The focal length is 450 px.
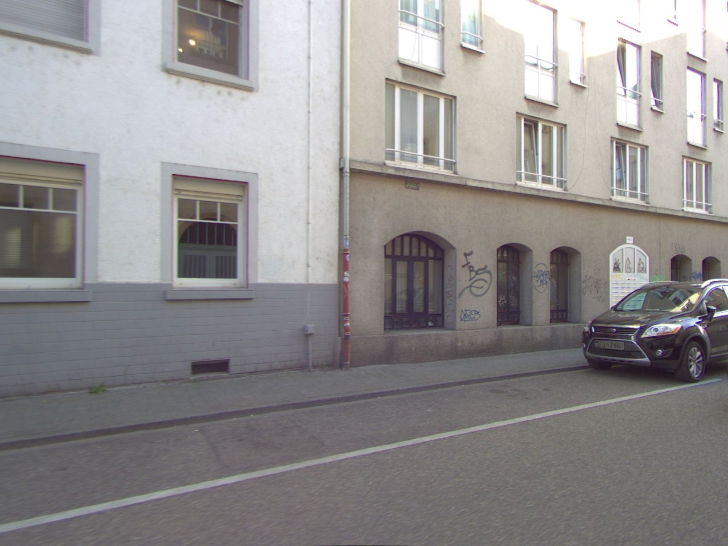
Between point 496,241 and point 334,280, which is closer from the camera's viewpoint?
point 334,280

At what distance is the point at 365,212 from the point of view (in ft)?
26.9

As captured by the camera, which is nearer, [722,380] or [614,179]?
[722,380]

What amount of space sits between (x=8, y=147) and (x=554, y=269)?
1118 cm

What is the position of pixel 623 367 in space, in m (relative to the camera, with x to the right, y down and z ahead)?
(4.85, 1.69, 8.37)

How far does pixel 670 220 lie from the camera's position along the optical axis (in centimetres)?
1310

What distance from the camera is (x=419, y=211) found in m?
8.75

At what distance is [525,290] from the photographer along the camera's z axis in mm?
10329

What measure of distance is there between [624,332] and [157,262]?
7615mm

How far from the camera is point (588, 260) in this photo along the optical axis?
444 inches

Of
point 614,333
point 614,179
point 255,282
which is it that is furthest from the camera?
point 614,179

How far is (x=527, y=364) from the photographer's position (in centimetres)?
856

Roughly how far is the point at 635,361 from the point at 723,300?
237 cm

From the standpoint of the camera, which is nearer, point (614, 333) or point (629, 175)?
point (614, 333)

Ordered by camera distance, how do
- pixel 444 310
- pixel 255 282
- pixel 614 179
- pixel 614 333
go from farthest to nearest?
pixel 614 179, pixel 444 310, pixel 614 333, pixel 255 282

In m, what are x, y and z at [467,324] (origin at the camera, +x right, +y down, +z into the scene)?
(2.17, 1.04, 9.35)

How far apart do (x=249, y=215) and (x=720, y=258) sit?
50.1 feet

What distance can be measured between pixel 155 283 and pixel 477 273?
6.21 m

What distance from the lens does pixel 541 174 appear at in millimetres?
10412

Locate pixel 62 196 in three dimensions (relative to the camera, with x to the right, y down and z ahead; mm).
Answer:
(-5492, -1343, 8183)

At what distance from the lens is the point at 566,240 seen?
1088cm

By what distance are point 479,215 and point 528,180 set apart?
1.84m

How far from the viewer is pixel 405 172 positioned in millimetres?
8447
